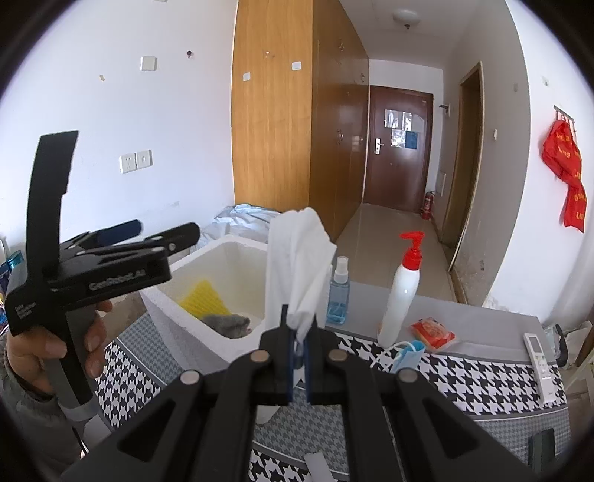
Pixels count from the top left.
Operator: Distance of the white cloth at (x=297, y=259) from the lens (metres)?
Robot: Looks like 0.125 metres.
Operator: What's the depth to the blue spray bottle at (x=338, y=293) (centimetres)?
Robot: Approximately 37.2 centimetres.
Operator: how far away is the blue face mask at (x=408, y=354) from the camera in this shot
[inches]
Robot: It's 9.0 inches away.
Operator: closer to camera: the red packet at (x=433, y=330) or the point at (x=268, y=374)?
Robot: That's the point at (x=268, y=374).
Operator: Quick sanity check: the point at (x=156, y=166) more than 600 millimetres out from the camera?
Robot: yes
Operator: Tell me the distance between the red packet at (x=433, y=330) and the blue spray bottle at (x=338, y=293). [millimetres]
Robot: Approximately 191 millimetres.
